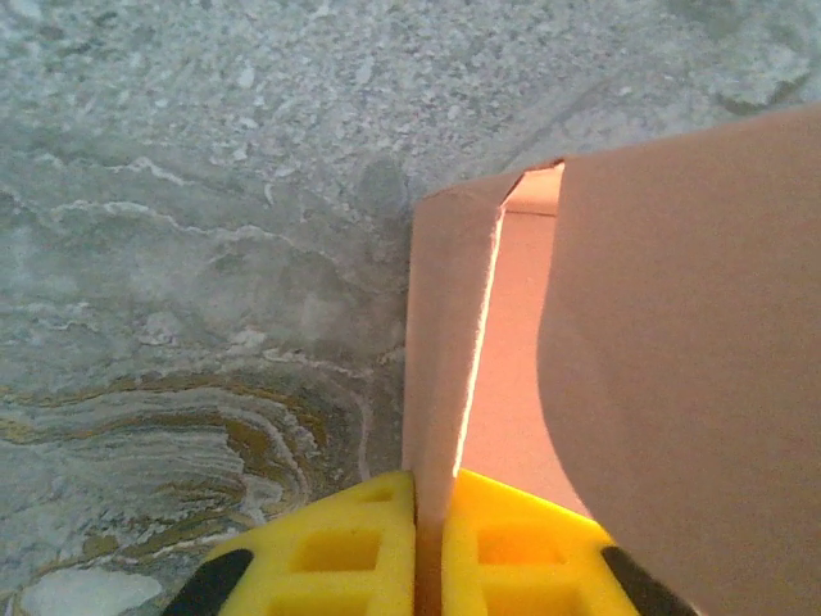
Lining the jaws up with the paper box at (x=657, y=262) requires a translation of three centimetres to the right and five centimetres up.
